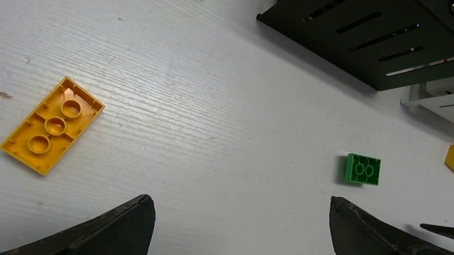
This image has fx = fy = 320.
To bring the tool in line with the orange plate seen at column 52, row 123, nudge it left.
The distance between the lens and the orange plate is 9 inches.
